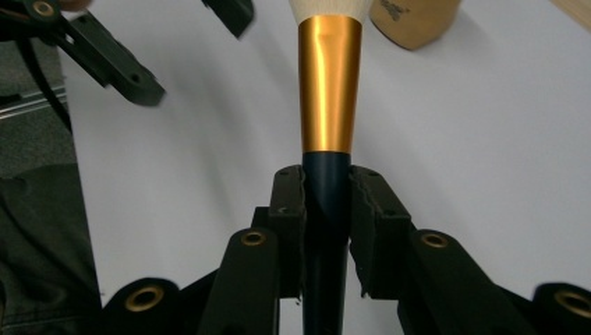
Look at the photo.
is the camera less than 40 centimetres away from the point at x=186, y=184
yes
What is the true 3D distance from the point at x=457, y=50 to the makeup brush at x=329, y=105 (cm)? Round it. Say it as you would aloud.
twenty-eight centimetres
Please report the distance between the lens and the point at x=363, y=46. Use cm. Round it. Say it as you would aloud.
thirty centimetres
